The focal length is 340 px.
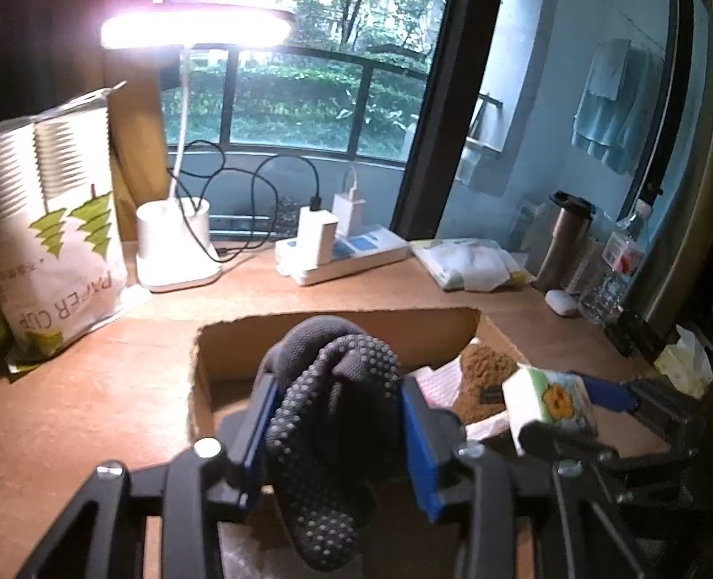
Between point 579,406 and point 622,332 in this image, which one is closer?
point 579,406

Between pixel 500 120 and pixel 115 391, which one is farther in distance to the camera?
pixel 500 120

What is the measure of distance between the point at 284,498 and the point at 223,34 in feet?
0.981

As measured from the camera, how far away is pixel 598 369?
38.8 centimetres

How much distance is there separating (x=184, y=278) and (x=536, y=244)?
0.545 m

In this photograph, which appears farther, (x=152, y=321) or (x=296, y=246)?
(x=296, y=246)

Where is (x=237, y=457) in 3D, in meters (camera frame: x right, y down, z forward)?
(-0.029, 0.042, 0.073)

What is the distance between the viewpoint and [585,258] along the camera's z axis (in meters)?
0.504

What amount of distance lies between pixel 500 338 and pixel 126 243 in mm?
480

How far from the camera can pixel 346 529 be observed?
85mm

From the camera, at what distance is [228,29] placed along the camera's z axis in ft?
0.630

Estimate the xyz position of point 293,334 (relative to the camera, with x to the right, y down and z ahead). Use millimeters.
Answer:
(-22, 16, 116)

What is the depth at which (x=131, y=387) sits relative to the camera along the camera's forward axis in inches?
9.13

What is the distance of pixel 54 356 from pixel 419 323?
0.353m

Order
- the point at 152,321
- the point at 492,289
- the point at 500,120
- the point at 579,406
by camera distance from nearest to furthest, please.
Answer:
the point at 579,406, the point at 152,321, the point at 492,289, the point at 500,120

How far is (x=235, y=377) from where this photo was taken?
0.263 meters

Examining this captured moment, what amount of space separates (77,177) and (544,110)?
2.496m

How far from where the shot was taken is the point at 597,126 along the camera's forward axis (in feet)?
4.461

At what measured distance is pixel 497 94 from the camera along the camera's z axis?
1.918 m

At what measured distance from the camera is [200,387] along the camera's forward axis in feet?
0.672

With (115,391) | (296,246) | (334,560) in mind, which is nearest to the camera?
(334,560)

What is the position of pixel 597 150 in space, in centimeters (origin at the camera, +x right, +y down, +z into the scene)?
(134.7, -77.8, 140.9)

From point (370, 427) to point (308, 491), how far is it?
0.029 m
